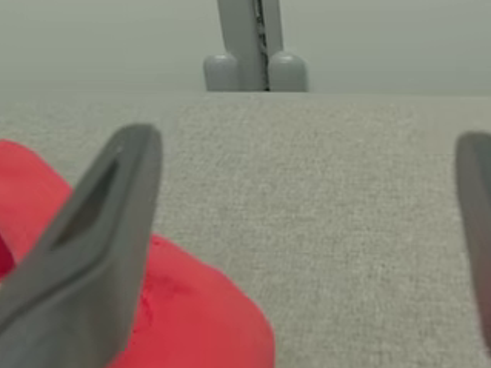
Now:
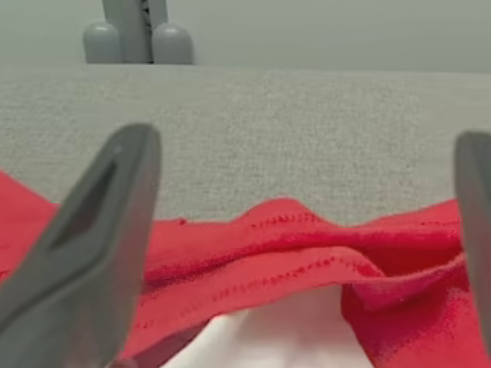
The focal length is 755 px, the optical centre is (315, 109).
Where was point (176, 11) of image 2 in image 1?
[291, 39]
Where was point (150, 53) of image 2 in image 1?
[266, 80]
